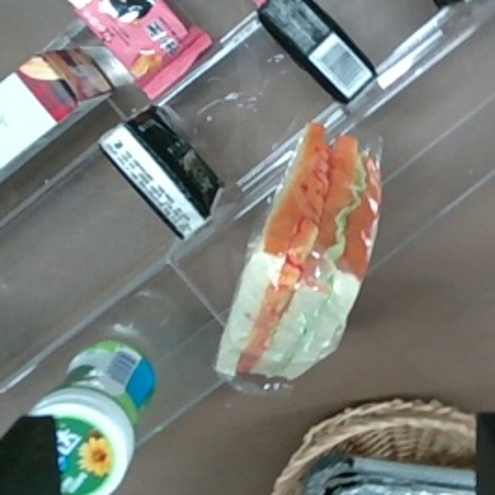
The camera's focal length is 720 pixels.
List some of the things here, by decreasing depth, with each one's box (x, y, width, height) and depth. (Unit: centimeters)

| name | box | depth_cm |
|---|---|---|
| small black box | [100, 108, 121, 130] | 41.2 |
| wrapped sandwich | [216, 123, 165, 260] | 30.8 |

